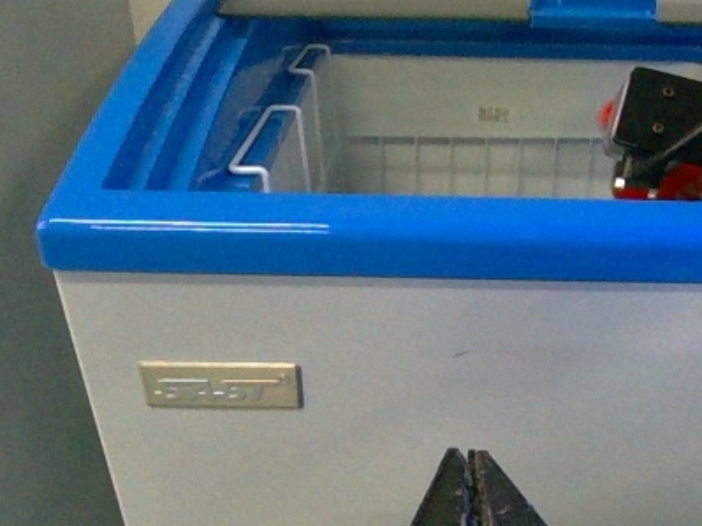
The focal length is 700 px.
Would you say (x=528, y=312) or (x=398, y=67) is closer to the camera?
(x=528, y=312)

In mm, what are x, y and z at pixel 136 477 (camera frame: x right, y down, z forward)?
(-100, 100, 326)

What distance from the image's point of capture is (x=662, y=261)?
9.97 inches

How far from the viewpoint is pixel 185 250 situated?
0.269m

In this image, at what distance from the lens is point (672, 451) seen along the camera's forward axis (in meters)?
0.295

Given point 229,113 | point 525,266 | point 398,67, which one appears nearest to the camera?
point 525,266

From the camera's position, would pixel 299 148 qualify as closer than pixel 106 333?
No

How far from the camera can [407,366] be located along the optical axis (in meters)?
0.288

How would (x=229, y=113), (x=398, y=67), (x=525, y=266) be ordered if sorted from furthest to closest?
(x=398, y=67) > (x=229, y=113) > (x=525, y=266)

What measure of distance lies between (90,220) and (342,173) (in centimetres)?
48.3

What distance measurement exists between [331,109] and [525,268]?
46.7 cm

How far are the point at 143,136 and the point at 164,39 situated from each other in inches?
3.94

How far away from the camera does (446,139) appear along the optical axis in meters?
0.732

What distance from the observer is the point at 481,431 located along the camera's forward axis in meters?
0.301

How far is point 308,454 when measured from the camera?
31.3 centimetres

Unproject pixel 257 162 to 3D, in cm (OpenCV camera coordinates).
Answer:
(-5.2, -5.6, 41.0)

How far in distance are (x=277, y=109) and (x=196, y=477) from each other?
267mm

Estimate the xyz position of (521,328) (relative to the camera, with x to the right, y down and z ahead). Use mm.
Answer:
(68, 26, 276)

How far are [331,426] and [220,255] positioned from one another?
3.61 inches

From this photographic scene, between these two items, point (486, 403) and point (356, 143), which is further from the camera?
point (356, 143)

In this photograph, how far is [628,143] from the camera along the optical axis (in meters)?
0.326

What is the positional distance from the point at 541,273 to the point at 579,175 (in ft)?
1.665

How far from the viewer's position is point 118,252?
0.272 m
